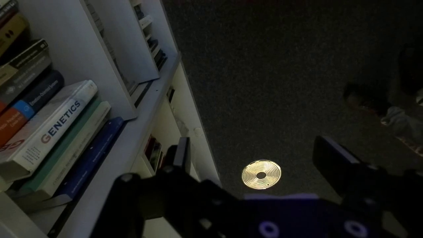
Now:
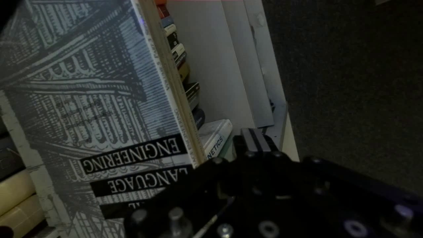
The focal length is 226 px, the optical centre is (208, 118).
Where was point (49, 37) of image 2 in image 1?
out of view
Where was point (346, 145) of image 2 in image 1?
[233, 89]
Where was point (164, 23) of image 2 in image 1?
out of view
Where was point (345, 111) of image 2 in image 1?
[231, 58]
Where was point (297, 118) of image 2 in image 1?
[191, 67]
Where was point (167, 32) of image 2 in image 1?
out of view
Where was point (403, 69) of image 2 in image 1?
[273, 18]
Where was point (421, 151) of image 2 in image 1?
[285, 88]
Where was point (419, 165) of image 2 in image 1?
[285, 99]
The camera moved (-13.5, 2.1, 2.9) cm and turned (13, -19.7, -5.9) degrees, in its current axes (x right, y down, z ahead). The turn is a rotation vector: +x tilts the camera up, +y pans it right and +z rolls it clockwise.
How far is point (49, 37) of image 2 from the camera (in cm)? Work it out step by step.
Match in image 1: out of view, so can't triangulate
Depth by eye ≈ 17.1 cm
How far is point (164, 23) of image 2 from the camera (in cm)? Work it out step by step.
Match in image 1: out of view, so can't triangulate
Depth by eye ≈ 56.4 cm
